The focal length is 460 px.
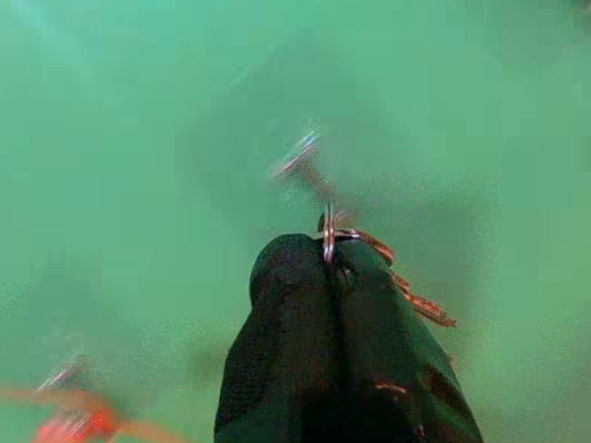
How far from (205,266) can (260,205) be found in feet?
0.073

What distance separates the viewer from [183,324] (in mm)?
127

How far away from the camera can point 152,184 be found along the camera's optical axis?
11.7 cm

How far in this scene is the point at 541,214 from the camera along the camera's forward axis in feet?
0.402

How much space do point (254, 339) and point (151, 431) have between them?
0.291ft

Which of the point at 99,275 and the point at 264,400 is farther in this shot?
the point at 99,275

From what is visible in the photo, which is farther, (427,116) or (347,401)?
(427,116)

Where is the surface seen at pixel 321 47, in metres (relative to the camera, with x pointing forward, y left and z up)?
(0.109, -0.006, 0.041)

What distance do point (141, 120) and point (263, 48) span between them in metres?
0.035

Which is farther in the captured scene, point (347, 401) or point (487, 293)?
point (487, 293)

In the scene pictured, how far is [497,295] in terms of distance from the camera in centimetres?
12.9

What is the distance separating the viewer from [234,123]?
11.3 centimetres

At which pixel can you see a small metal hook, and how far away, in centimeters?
(297, 159), 11.5 centimeters

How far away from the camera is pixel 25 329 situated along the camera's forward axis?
0.124m

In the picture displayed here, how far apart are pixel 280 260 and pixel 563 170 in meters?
0.081

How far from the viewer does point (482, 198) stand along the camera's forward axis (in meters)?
0.120

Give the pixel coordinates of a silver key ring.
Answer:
[328,231]

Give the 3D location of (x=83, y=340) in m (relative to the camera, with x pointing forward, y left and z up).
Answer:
(0.126, 0.059, -0.033)

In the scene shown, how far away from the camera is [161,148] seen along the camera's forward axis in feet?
0.378
